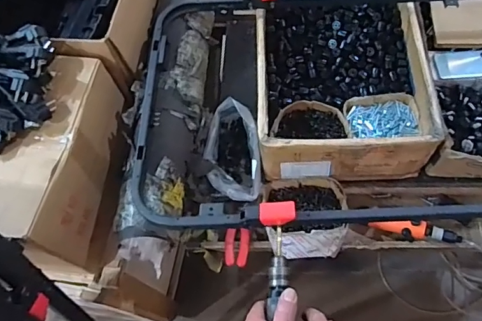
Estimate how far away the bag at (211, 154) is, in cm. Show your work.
Opposite edges: (231, 96), (236, 202)
True size: about 22.9 cm
Apparent size = sqrt((236 - 231)^2 + (202 - 96)^2) = 106 px
Focal length: about 430 px
Distance = focal length * true size / apparent size = 430 * 22.9 / 106 = 92.9 cm
